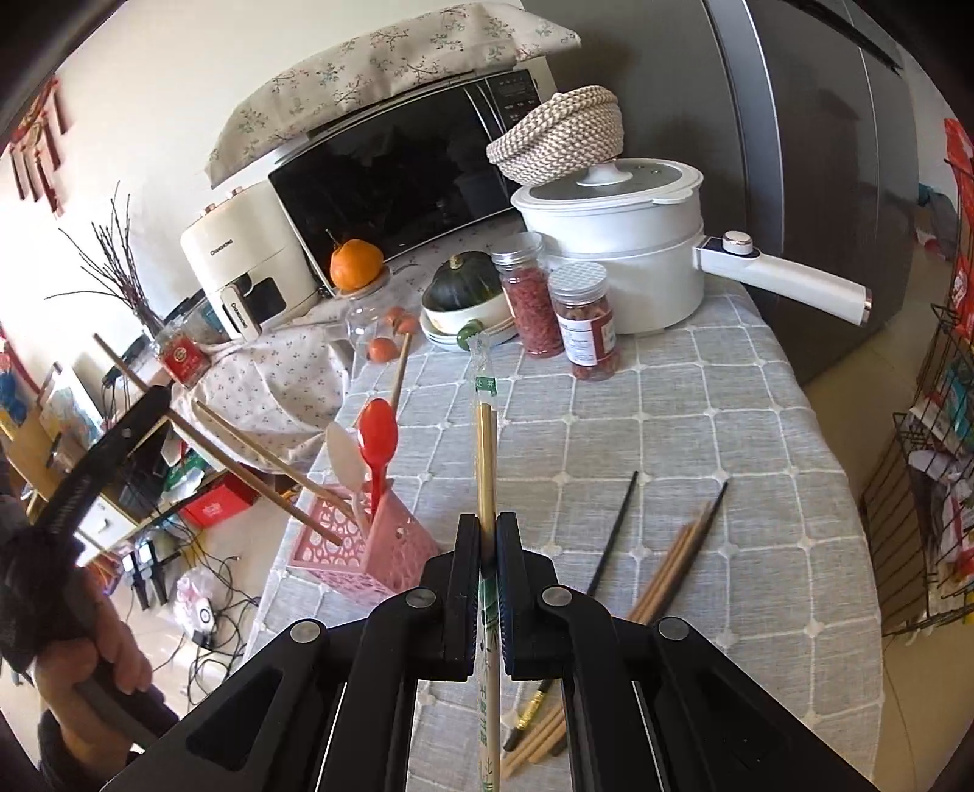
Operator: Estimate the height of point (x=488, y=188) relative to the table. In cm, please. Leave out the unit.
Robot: 16.4
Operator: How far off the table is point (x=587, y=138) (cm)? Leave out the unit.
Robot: 23.3
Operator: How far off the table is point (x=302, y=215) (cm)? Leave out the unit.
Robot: 26.2
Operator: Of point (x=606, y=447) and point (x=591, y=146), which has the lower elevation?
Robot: point (x=606, y=447)
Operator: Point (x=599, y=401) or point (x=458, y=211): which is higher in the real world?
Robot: point (x=458, y=211)
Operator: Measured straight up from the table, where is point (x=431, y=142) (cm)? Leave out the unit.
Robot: 27.4
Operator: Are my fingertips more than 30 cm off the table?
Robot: nope
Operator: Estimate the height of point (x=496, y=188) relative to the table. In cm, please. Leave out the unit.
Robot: 16.0
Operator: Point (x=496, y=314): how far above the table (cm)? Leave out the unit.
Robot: 5.6
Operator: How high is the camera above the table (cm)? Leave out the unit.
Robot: 28.0
